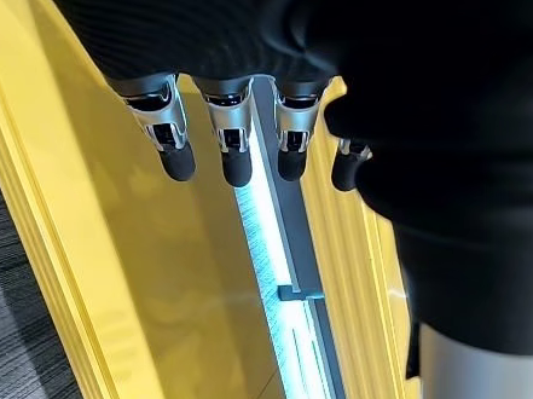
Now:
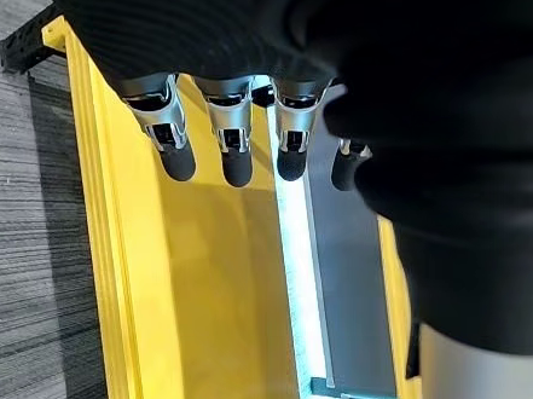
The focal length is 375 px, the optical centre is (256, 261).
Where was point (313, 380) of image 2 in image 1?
[280, 288]
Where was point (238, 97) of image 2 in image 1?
on the gripper
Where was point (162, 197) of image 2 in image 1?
[66, 102]
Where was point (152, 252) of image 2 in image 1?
[67, 165]
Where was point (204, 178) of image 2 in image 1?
hidden
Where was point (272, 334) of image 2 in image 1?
[224, 243]
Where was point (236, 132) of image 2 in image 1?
on the gripper
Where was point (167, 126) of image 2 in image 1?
on the gripper
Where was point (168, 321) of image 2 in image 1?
[101, 237]
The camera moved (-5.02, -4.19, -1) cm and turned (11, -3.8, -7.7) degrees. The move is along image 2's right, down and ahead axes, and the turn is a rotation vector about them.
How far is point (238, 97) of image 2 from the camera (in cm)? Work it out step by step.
In image 1: it moves with the camera, so can't triangulate
Depth by eye ≈ 14.3 cm
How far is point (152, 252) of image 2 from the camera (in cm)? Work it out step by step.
In image 1: (67, 165)
Lens distortion: small
Without the rotation = (67, 165) rotated by (-11, 3.8, 7.7) degrees = (112, 219)
Disparity in x = 112 - 152 = -40 px
Pixels from centre = 112 - 256 = -144 px
Depth = (focal length * move right - pixels from centre * move ahead) / disparity = (375 * (-5.02) - (-144) * (-1)) / (-40) = (-1882.5 - 144) / (-40) = -2026.5 / (-40) = 50.7 cm
